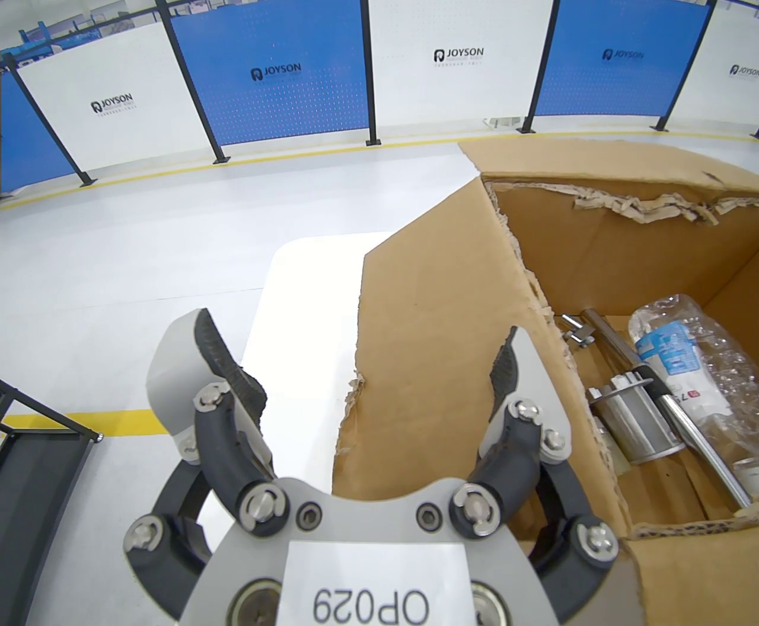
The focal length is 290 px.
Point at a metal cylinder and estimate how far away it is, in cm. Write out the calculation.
Position in the image: (633, 420)
Opposite edges: (613, 377), (655, 458)
Apparent span = √((655 - 613)² + (458 - 377)²) = 91 px
Actual span ≈ 6.7 cm
Distance from the camera = focal length × actual span / apparent span = 290 × 6.7 / 91 = 21.4 cm
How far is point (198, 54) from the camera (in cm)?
203.2
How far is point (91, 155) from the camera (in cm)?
247.6
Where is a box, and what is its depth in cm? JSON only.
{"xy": [612, 227], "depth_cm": 22.6}
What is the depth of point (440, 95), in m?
2.419
